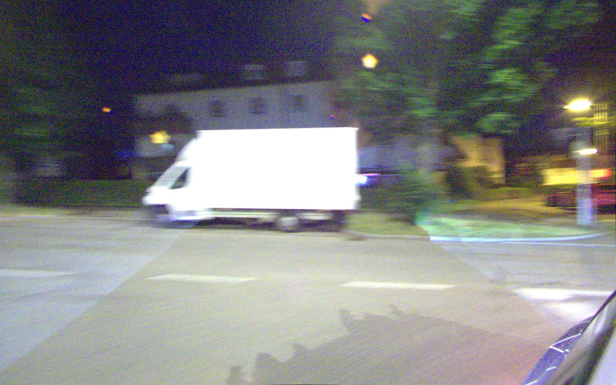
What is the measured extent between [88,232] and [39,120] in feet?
19.2

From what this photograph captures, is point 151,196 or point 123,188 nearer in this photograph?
point 151,196

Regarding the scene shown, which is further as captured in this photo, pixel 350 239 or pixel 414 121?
pixel 414 121

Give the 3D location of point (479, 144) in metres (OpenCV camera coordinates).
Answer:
(23.19, -5.58, 42.11)

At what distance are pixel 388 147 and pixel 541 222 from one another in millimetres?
12334

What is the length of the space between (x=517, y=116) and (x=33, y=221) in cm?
1762

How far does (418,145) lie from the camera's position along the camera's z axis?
36.3 ft

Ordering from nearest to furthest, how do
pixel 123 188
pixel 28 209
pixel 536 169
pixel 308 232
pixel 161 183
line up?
pixel 308 232, pixel 161 183, pixel 28 209, pixel 123 188, pixel 536 169

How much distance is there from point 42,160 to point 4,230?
9314 millimetres

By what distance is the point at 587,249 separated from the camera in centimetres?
752

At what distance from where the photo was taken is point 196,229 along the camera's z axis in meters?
9.85

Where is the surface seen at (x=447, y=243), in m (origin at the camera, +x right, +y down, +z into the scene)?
(3.58, 1.32, 7.95)

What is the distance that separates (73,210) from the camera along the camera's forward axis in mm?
13474

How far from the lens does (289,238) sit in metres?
8.37

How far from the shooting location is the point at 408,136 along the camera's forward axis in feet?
73.0

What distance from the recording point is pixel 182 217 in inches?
400

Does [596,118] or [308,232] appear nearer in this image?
[308,232]

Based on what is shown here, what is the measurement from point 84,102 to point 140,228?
26.9 feet

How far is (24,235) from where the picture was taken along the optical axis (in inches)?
332

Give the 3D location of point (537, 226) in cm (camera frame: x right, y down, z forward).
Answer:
(721, 110, 984)

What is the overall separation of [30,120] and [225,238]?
33.5ft

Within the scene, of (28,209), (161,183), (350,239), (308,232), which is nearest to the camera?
(350,239)

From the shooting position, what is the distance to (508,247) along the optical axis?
7.68 m
